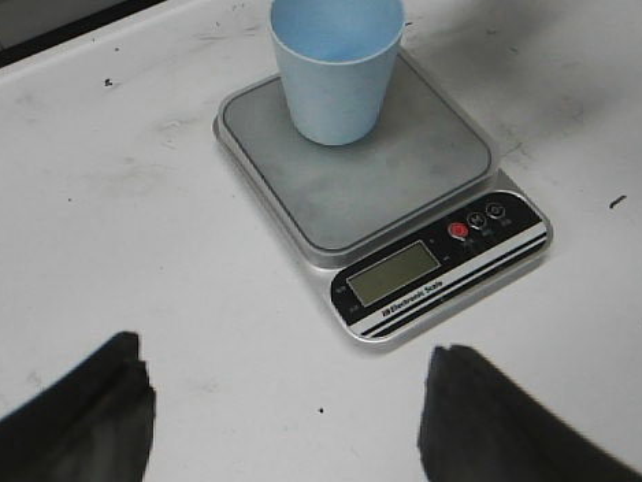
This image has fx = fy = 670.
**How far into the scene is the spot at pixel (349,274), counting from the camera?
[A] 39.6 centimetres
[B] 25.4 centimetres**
A

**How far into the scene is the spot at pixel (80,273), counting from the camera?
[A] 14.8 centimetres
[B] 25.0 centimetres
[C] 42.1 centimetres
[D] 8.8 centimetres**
C

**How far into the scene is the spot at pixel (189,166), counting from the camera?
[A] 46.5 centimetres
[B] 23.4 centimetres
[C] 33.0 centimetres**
A

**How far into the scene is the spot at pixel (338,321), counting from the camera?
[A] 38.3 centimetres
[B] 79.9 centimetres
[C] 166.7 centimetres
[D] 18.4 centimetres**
A

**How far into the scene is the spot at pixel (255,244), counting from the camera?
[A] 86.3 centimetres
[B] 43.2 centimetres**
B

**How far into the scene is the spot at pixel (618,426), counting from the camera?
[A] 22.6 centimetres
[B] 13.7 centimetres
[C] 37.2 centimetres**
C

